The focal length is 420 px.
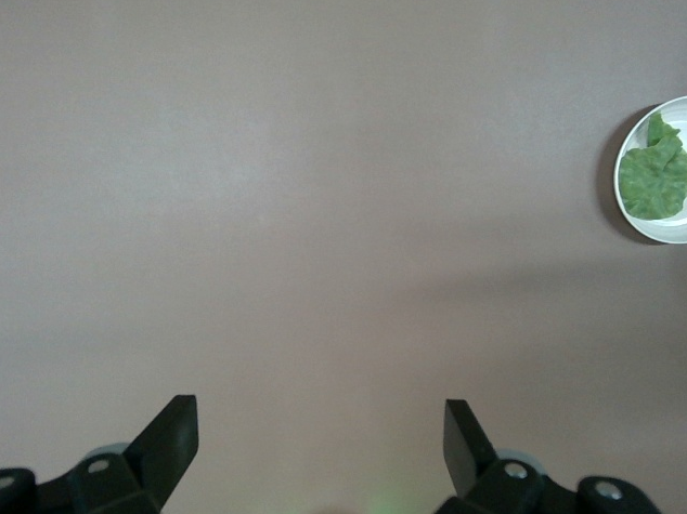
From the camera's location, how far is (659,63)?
1.849 feet

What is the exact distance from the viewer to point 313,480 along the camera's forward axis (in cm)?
66.5

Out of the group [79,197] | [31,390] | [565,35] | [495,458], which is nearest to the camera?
[495,458]

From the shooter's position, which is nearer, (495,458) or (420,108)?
(495,458)

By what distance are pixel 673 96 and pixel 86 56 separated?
810 mm

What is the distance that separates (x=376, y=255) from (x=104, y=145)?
16.53 inches

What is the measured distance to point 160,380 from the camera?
2.137ft

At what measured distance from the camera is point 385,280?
619 mm

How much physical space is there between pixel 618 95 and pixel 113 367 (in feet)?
2.75

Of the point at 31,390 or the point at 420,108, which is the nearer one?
the point at 420,108

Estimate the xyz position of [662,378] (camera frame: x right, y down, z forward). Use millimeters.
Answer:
(487, 185, 628)

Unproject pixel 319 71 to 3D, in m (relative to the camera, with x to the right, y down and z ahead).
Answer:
(-0.033, -0.254, 0.576)

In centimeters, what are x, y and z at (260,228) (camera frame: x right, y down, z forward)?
(-12.0, -4.1, 61.3)

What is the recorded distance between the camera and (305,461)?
0.66 metres

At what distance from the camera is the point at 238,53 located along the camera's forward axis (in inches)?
22.66

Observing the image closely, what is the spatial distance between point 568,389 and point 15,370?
857 mm

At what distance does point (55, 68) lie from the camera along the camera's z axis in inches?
22.98

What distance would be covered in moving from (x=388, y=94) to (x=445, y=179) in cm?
14.2

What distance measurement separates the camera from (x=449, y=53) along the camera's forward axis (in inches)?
22.38

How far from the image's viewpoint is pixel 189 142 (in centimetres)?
59.6

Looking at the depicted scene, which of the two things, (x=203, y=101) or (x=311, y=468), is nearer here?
(x=203, y=101)

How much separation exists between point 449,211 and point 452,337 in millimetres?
188

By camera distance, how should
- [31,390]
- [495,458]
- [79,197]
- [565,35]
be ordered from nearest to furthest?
[495,458] → [565,35] → [79,197] → [31,390]
